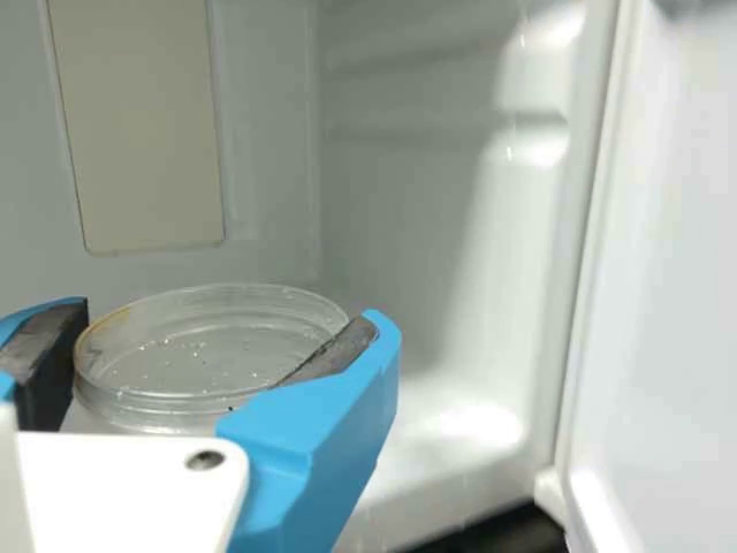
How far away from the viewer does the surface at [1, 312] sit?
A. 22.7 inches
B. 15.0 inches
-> B
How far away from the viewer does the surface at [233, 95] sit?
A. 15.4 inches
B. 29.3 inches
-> A
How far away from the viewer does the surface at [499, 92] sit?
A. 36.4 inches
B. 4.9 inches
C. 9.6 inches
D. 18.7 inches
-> C
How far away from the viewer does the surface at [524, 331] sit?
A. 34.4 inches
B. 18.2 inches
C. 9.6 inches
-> C
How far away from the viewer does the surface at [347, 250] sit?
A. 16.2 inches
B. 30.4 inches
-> A
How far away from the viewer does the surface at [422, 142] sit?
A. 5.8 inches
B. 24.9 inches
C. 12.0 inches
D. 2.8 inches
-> C
